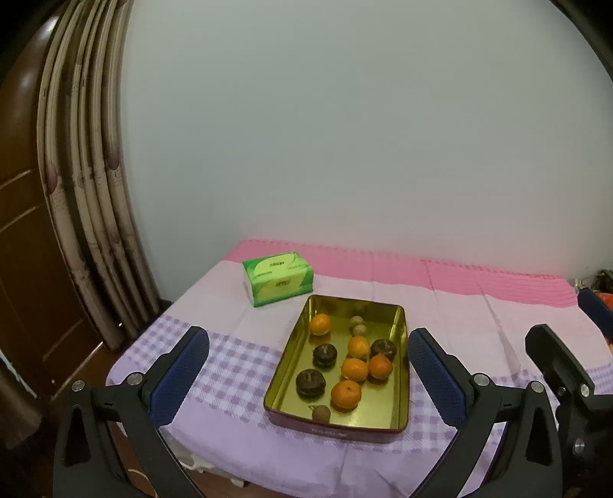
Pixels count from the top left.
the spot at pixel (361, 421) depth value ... 252 millimeters
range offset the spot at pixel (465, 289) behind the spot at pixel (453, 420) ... 437 millimeters
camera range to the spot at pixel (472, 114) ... 403 millimeters
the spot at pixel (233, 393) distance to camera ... 290 millimeters
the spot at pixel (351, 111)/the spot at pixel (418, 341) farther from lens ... The spot at pixel (351, 111)
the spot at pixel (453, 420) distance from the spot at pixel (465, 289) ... 557 millimeters
